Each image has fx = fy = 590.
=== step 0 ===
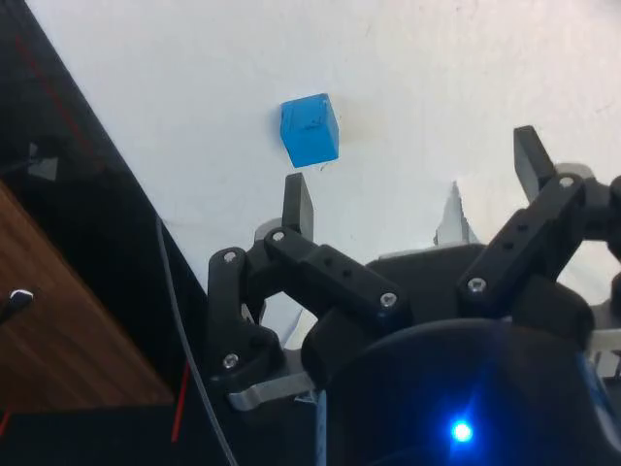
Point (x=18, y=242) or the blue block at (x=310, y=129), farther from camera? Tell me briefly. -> Point (x=18, y=242) is deeper.
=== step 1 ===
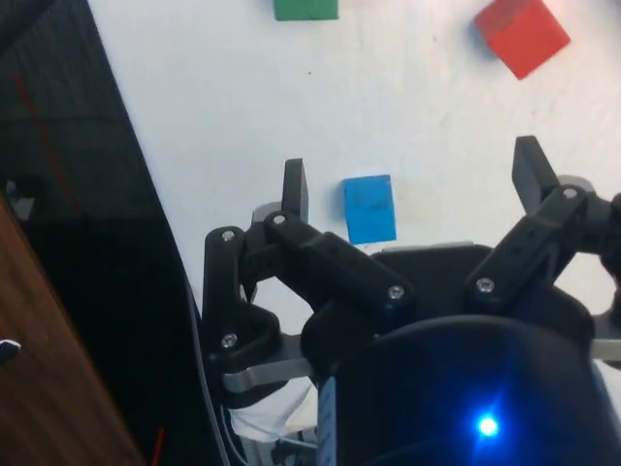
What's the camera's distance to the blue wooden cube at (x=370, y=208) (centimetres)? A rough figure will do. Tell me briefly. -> Close to 59 centimeters.
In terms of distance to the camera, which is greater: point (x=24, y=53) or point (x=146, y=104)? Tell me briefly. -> Point (x=24, y=53) is farther.
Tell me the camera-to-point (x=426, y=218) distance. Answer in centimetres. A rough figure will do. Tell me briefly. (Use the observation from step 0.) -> Estimated at 74 centimeters.
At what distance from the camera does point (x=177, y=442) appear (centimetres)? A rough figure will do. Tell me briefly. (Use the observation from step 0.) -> The camera is 116 centimeters from point (x=177, y=442).
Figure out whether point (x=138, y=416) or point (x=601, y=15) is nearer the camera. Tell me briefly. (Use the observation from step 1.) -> It's point (x=601, y=15).
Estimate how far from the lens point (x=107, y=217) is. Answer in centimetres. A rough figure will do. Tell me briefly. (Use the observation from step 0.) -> Around 173 centimeters.
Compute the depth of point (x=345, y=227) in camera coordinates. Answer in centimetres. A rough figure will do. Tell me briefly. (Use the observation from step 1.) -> 66 centimeters, roughly.
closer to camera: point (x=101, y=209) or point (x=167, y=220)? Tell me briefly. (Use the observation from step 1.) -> Point (x=167, y=220) is closest.
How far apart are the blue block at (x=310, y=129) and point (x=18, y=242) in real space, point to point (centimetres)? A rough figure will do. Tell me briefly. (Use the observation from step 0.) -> Approximately 50 centimeters.
